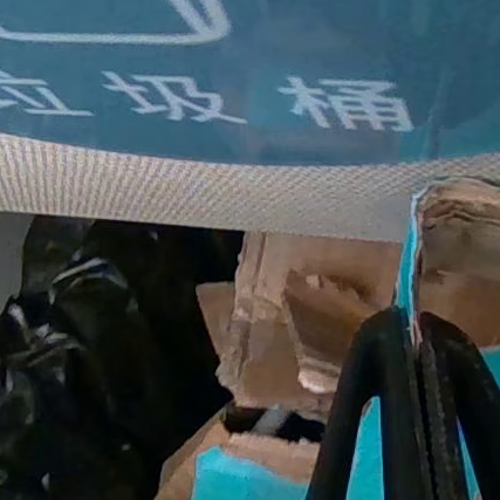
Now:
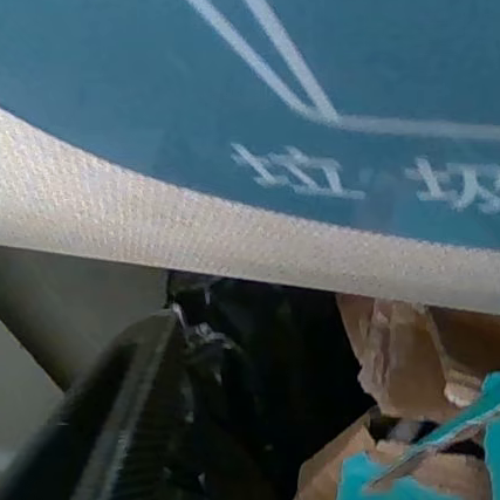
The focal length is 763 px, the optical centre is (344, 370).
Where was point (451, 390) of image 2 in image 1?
[305, 376]
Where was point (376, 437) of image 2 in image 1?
[231, 430]
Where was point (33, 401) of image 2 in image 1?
out of view
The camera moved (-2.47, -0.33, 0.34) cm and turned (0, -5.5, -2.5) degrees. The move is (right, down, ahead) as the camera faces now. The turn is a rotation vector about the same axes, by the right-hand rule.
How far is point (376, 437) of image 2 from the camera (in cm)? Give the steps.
Match in image 1: (231, 430)
Lens distortion: small
Corrected for the turn = (231, 430) rotated by (0, 5.5, 2.5) degrees = (303, 426)
Parallax in x = 303 − 376 = -73 px
Pixels from centre = 303 − 344 = -41 px
Depth = (focal length × move right − pixels from centre × move ahead) ÷ parallax = (763 × (-2.47) − (-41) × 0.34) ÷ (-73) = (-1884.61 − (-13.94)) ÷ (-73) = -1870.67 ÷ (-73) = 25.6 cm
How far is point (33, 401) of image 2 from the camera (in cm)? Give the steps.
Match in image 1: out of view, so can't triangulate
Depth ≈ 30.6 cm
